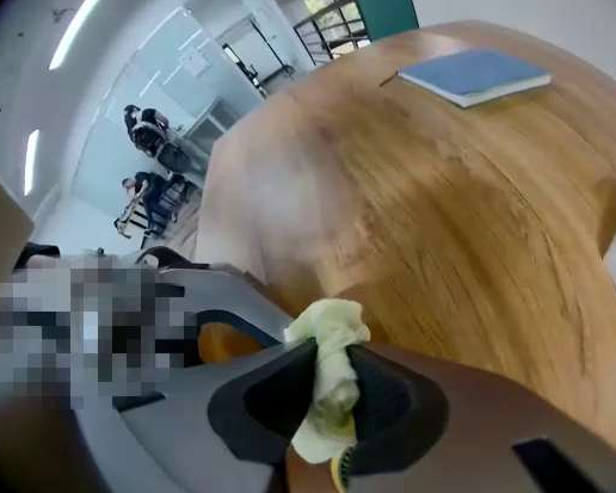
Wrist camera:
Where along the depth axis is the spot at 447,133, counting from the camera?
(A) 24 cm
(B) 4 cm
(C) 13 cm
(D) 7 cm
-> (C)
Please tell me the depth of the bunched pale yellow cloth @ 330,377 as seen from the camera.
(A) 17 cm
(B) 9 cm
(C) 24 cm
(D) 12 cm
-> (B)
Tell me which of the spot at 392,361 and the spot at 170,211 sits nearer to the lens.
(A) the spot at 392,361
(B) the spot at 170,211
-> (A)
Give me the depth of the spot at 301,136.
(A) 51 cm
(B) 25 cm
-> (B)
Depth of the spot at 353,303 from the viewer?
(A) 23 cm
(B) 49 cm
(C) 11 cm
-> (C)
Give me the depth of the spot at 462,288.
(A) 23 cm
(B) 14 cm
(C) 36 cm
(D) 9 cm
-> (D)
